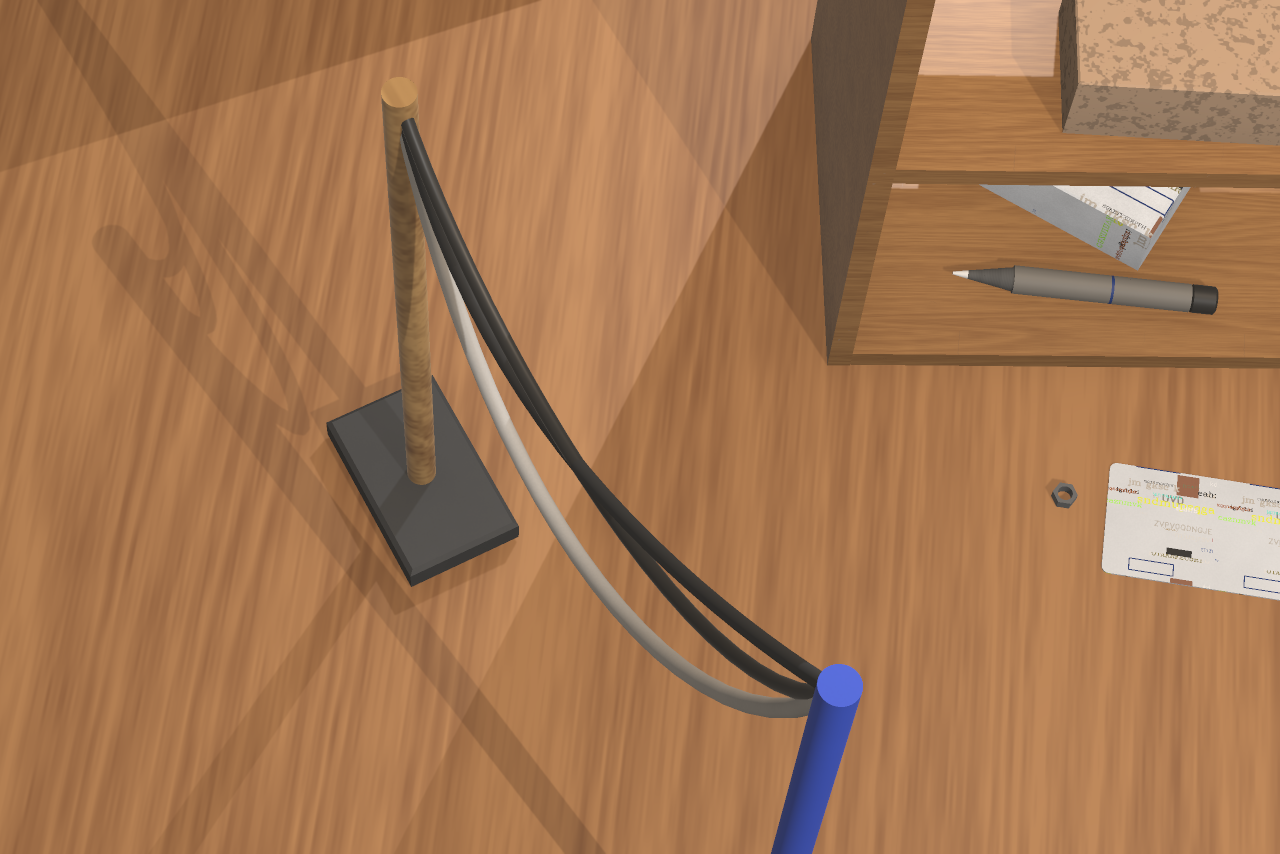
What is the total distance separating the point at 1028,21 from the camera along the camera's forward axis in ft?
3.75

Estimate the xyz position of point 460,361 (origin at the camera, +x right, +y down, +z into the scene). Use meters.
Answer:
(-0.080, -0.029, 1.246)

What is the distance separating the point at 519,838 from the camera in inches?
45.12

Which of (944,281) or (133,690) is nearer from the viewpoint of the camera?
(133,690)

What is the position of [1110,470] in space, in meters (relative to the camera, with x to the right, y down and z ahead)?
(0.208, 0.019, 1.234)

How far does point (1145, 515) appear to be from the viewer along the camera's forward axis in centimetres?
122.5

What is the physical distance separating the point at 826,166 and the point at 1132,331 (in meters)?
0.16

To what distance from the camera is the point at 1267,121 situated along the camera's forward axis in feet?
3.63

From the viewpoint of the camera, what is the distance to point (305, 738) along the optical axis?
116.2cm

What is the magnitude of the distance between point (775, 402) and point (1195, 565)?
0.20 meters

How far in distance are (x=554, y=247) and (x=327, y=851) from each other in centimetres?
30.2

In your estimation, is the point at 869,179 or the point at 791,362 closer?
the point at 869,179

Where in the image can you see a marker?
[1099, 288]

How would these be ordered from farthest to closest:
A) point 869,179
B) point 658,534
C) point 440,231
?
point 658,534 → point 869,179 → point 440,231

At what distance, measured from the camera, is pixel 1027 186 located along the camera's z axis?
1.27 metres

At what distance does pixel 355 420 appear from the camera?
121.3 cm

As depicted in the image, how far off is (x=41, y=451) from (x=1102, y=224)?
482 mm

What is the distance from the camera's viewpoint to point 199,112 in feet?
4.26
